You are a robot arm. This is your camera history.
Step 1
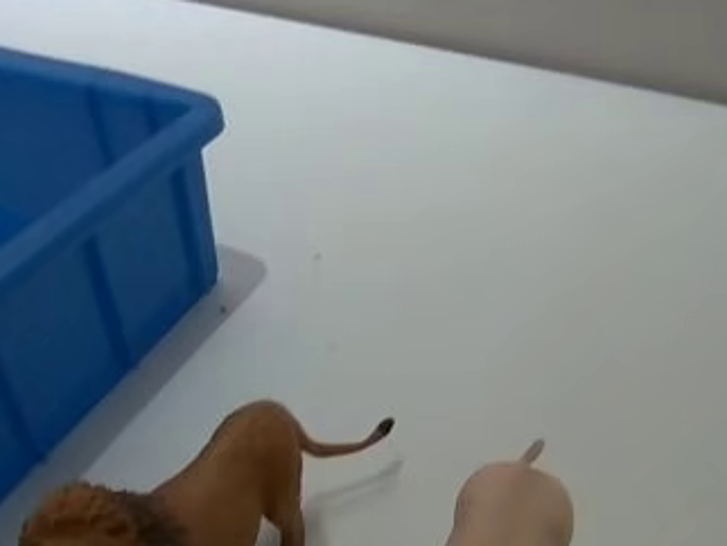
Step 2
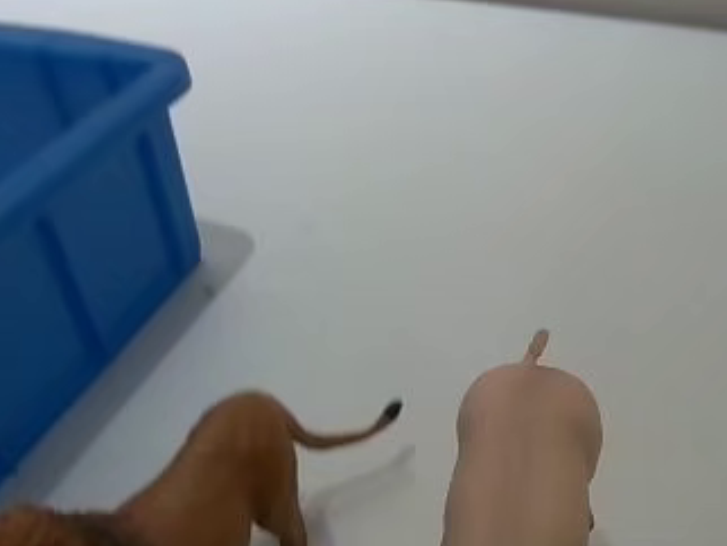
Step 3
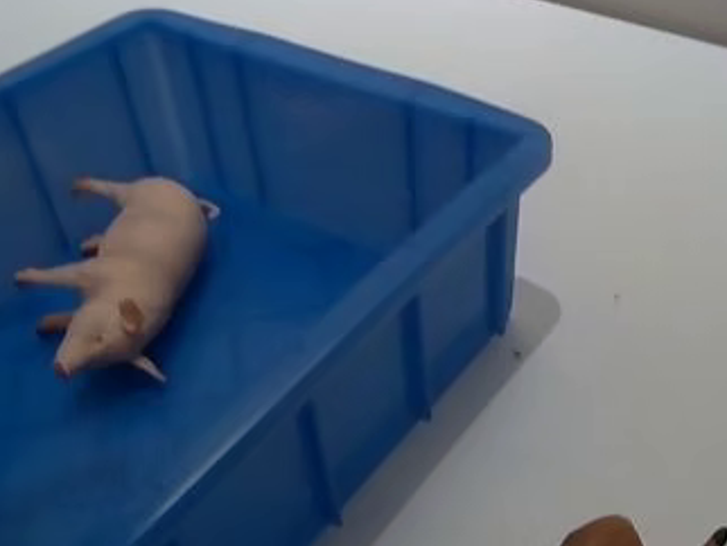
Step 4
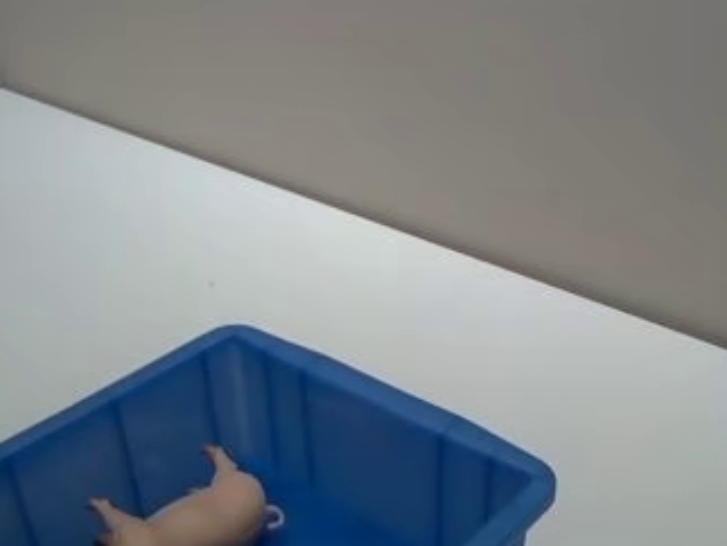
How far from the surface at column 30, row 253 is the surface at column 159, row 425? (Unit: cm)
29.8
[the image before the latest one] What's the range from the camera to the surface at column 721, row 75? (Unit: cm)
44.0
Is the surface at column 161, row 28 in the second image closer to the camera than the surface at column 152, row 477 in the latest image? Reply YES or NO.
NO
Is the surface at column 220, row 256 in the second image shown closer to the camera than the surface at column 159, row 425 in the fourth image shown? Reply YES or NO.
YES
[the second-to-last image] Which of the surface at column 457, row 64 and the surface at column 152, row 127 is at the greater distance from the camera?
surface at column 457, row 64
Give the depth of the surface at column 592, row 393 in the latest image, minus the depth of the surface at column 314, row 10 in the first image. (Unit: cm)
-9.0
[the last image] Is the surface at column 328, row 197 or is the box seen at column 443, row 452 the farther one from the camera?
surface at column 328, row 197
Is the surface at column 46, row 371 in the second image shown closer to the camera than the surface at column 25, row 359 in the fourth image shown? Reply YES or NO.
YES
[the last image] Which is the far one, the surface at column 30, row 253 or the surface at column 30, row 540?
surface at column 30, row 253
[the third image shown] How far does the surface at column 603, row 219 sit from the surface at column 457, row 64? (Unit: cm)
14.7
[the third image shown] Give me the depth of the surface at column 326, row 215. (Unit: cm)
34.9
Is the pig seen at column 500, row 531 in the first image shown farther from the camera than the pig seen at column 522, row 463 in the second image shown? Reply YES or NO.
YES
